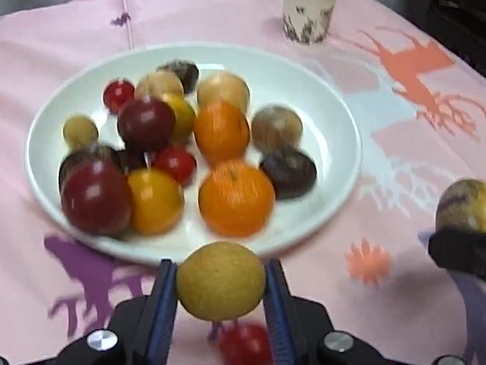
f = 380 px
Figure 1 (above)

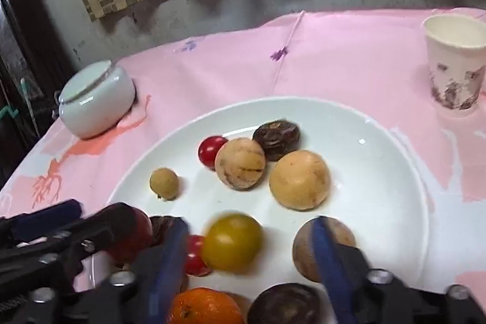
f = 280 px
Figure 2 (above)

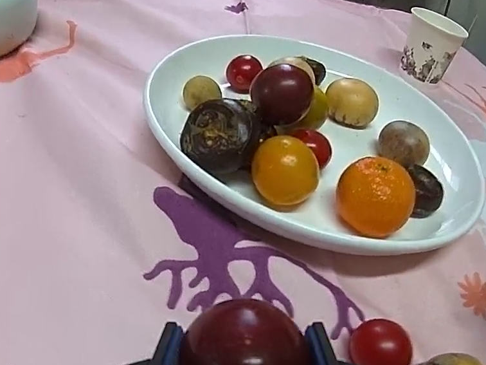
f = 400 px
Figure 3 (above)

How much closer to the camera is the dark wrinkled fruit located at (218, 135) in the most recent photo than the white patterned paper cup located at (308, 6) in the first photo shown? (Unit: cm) 17.4 cm
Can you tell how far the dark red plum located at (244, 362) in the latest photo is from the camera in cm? 9.7 cm
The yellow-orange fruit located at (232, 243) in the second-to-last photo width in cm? 3.7 cm
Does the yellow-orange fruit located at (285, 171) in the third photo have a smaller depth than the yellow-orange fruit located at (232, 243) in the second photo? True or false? false
